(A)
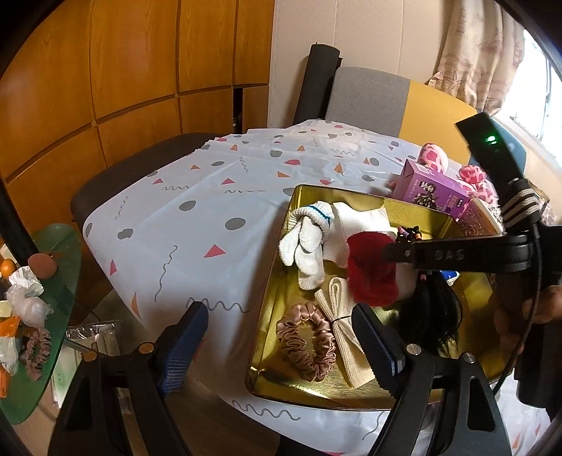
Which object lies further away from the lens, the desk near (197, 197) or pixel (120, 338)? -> pixel (120, 338)
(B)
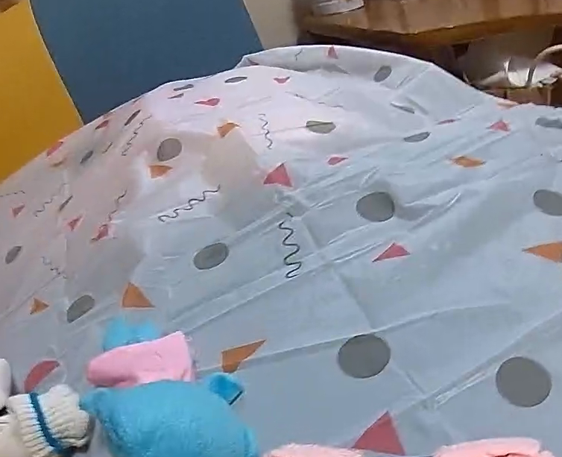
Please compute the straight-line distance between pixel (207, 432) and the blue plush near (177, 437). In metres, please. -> Best guess: 0.015 m.
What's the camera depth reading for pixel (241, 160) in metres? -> It's about 0.432 m away.
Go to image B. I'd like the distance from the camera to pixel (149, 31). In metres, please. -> Roughly 0.815 m from the viewpoint.
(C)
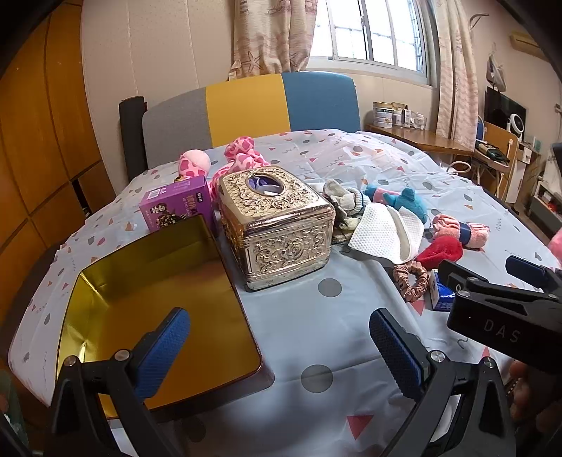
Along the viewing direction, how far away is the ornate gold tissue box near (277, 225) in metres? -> Somewhere near 0.223 m.
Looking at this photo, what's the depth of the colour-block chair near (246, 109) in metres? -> Somewhere near 0.861 m.
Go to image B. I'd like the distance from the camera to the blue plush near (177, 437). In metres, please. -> It's roughly 0.179 m from the lens.
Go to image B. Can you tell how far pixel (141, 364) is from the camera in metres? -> 0.240 m or so.
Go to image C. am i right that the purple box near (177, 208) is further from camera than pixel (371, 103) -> no
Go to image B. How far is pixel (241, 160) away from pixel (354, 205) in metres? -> I get 0.125 m.
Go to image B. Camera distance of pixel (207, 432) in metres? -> About 0.187 m.
